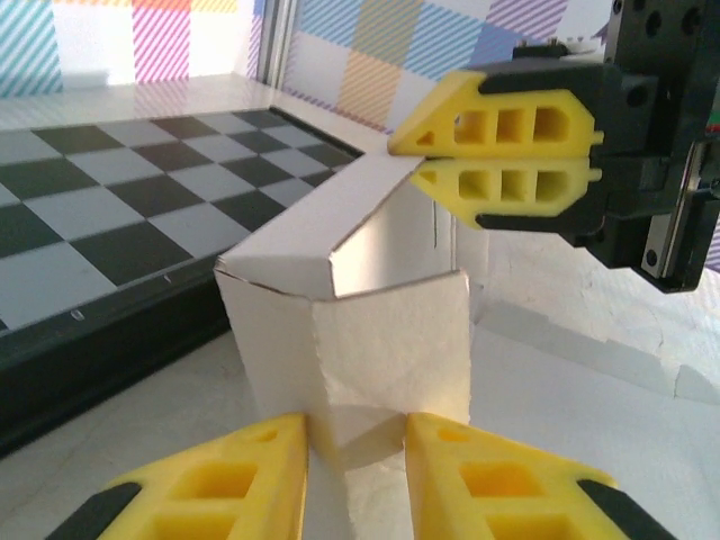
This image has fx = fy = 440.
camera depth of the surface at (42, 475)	15.7cm.
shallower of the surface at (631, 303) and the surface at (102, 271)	The surface at (102, 271).
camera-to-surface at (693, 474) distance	24.3cm.
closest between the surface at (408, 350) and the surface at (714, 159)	The surface at (408, 350).
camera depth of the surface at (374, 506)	9.8cm.
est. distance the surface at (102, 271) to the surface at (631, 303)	41.1cm.
